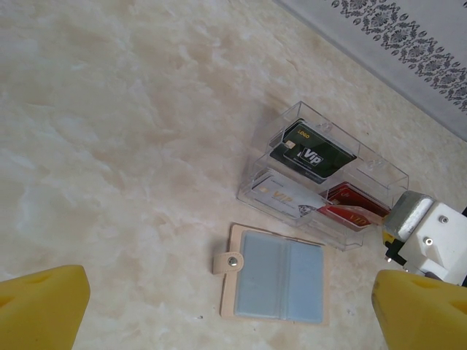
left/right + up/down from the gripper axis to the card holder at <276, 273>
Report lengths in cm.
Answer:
You'd move 5.6 centimetres to the right and 18.8 centimetres down.
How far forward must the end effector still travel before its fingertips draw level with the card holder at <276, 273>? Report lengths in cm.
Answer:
About 19.6 centimetres.
